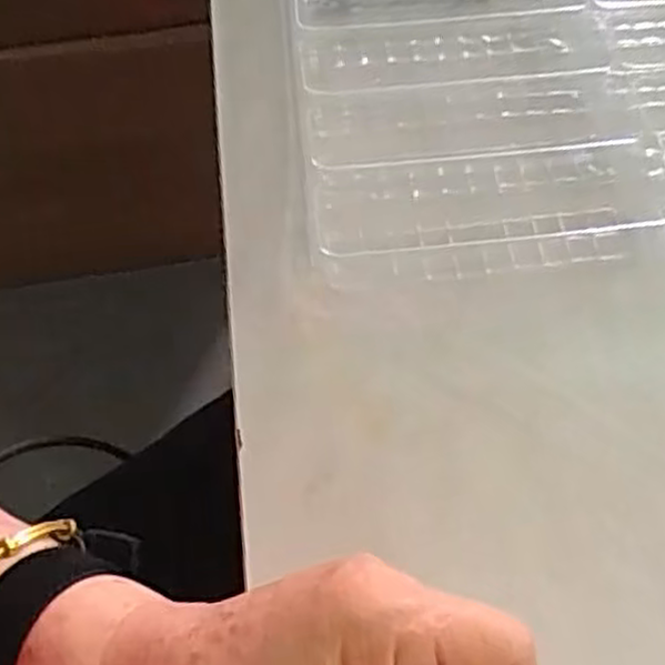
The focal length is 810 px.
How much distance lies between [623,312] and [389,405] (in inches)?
4.75

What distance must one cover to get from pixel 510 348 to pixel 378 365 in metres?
0.060

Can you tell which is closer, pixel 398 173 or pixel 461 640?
pixel 461 640

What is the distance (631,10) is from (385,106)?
16.7 cm

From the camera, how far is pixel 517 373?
34.9 cm

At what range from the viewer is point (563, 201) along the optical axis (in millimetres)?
399

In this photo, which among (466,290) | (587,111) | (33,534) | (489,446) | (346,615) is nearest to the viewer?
(346,615)

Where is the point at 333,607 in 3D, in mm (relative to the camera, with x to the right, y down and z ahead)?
(1, 78, 233)

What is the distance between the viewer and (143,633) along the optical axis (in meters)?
0.250

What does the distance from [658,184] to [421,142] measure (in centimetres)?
12.7

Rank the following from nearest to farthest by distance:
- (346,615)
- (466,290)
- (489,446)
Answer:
1. (346,615)
2. (489,446)
3. (466,290)

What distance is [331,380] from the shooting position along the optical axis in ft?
1.157

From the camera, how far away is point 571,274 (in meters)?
0.373

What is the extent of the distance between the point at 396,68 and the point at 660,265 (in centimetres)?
19.0

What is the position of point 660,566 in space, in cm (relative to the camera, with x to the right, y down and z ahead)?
(12.6, 9.0, 30.0)

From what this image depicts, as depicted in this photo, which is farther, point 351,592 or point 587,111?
point 587,111

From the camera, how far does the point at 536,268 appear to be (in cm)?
37.3

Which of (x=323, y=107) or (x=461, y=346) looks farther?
(x=323, y=107)

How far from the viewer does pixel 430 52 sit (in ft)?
1.494

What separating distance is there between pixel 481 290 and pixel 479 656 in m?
0.181

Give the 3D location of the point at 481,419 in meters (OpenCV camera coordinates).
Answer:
(0.064, 0.037, 0.339)

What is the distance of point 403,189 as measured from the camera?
1.318ft

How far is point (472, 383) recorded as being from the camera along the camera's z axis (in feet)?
1.138
